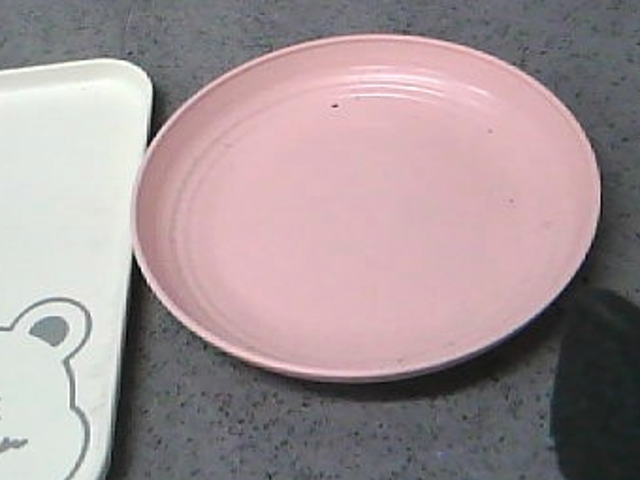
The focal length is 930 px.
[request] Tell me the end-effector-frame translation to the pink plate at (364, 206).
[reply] 1.7 inches to the right, then 4.5 inches down, then 10.9 inches forward
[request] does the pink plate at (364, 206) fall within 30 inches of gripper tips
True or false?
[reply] True
